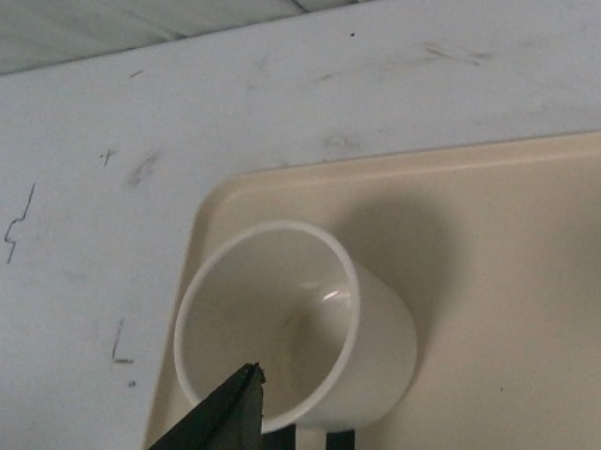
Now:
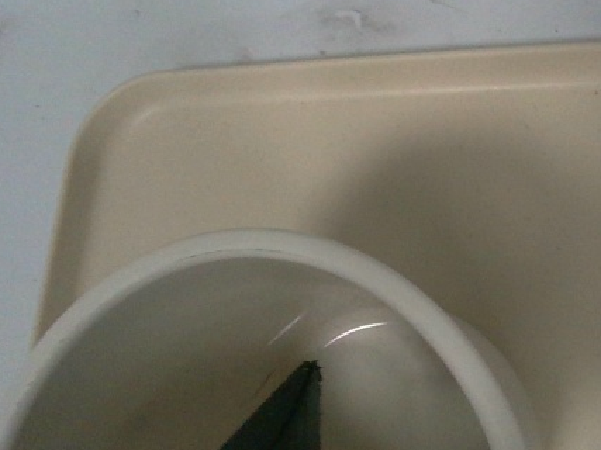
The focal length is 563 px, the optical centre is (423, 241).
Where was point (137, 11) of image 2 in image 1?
[229, 144]
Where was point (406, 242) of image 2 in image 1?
[361, 251]
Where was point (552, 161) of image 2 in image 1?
[432, 206]
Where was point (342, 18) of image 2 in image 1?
[335, 142]
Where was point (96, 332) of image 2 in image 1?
[220, 262]
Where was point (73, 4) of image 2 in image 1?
[196, 142]
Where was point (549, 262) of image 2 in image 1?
[428, 255]
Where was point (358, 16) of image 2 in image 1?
[343, 140]
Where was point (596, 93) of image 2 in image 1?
[454, 172]
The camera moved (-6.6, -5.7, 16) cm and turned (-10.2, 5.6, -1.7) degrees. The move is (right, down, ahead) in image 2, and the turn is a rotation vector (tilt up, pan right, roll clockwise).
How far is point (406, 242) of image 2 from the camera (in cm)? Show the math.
In image 1: (361, 251)
Lens distortion: small
With the camera's turn undone = (361, 251) rotated by (10.2, -5.6, 1.7) degrees = (304, 147)
Shift in x = 304 - 406 = -102 px
Pixels from centre = 304 - 423 = -119 px
Depth = (focal length × move right - pixels from centre × move ahead) / shift = (563 × (-6.6) - (-119) × 16) / (-102) = (-3715.8 - (-1904)) / (-102) = -1811.8 / (-102) = 17.8 cm
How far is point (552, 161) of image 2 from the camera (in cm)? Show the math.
In image 1: (432, 206)
Lens distortion: small
With the camera's turn undone = (432, 206) rotated by (10.2, -5.6, 1.7) degrees = (379, 102)
Shift in x = 379 - 552 = -173 px
Pixels from centre = 379 - 423 = -44 px
Depth = (focal length × move right - pixels from centre × move ahead) / shift = (563 × (-6.6) - (-44) × 16) / (-173) = (-3715.8 - (-704)) / (-173) = -3011.8 / (-173) = 17.4 cm
